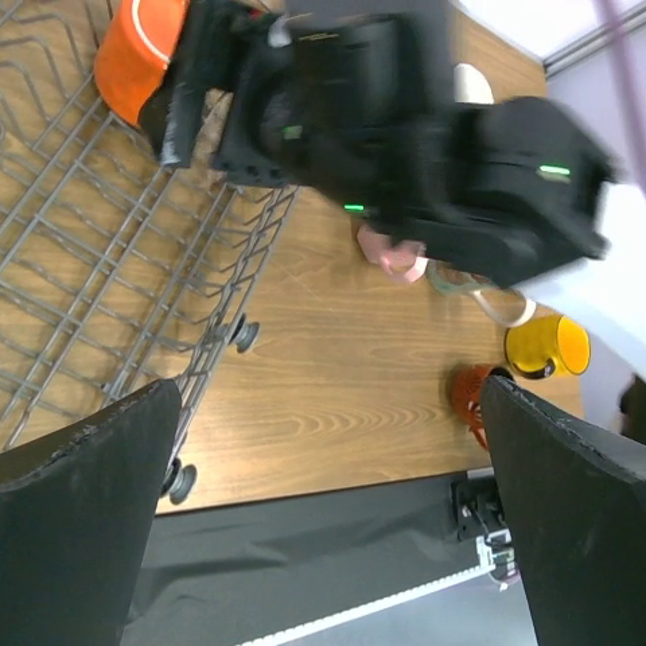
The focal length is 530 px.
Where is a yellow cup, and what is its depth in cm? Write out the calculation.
Location: (549, 346)
Edge pixels: (505, 351), (590, 342)
Size in the image = √((590 - 505)² + (351 - 342)²) = 85 px
Physical size ≈ 11.8 cm
Distance from the camera = focal length · physical size / size in the image = 530 · 11.8 / 85 = 73.6 cm
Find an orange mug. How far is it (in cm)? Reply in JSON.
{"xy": [133, 57], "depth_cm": 39.7}
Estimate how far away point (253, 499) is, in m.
0.493
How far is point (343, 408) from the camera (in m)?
0.571
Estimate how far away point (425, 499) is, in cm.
62.1
